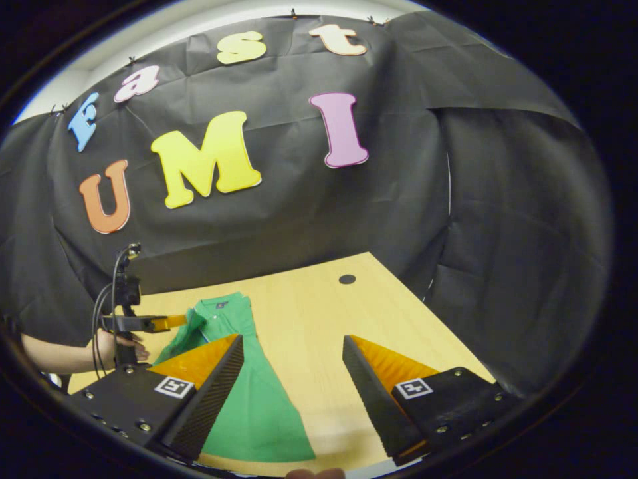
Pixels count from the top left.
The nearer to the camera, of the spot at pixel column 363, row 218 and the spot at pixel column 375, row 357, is the spot at pixel column 375, row 357.
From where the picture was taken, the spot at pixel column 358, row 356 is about 11.0 centimetres away.
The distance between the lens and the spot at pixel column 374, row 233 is 74.6 centimetres.
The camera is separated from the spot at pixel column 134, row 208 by 52.7 centimetres.
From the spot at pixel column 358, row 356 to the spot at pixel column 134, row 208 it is 80.9 centimetres.
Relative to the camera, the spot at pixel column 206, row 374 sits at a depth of 7.7 centimetres.
